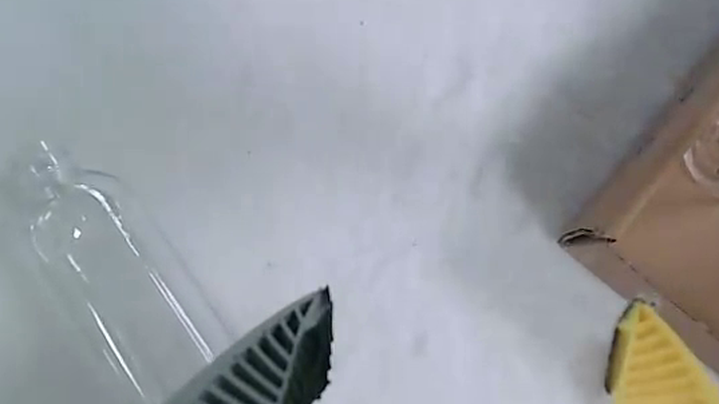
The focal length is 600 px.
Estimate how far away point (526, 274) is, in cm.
21.2
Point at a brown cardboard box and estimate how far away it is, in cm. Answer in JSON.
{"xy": [652, 234], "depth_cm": 20.8}
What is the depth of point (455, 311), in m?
0.212
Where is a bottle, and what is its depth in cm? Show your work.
Location: (119, 282)
Endpoints: (60, 303), (157, 230)
Span in the image = sqrt((157 - 60)^2 + (303 - 230)^2) = 121 px
Actual span ≈ 4.2 cm
Distance from the camera = focal length * actual span / span in the image = 600 * 4.2 / 121 = 20.8 cm
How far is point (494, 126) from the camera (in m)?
0.212
